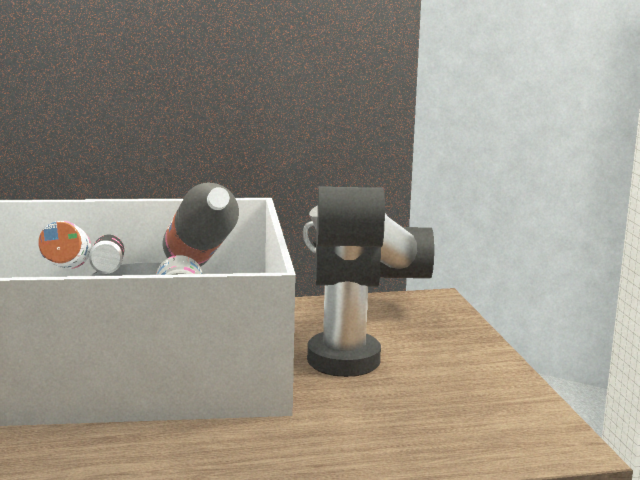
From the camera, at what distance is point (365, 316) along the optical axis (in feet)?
5.845

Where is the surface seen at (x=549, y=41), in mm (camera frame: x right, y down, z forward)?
(761, -658, 3681)

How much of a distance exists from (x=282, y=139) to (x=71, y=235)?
2.391 feet

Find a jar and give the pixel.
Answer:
[64,244]

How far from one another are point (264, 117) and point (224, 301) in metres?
0.837

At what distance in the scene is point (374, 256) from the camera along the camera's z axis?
1.720 metres

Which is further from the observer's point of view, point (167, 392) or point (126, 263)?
point (126, 263)

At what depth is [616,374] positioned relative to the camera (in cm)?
320.9

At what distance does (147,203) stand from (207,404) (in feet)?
1.457

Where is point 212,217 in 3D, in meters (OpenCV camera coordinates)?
(-0.158, -0.033, 1.628)

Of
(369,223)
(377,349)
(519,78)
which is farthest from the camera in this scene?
(519,78)

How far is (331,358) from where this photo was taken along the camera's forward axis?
5.766 feet

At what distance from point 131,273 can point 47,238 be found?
220 millimetres

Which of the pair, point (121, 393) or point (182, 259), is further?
point (182, 259)

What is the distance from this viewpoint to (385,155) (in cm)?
241.5

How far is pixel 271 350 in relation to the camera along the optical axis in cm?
159.6

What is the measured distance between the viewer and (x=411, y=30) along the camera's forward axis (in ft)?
7.684

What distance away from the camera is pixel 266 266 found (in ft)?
6.389
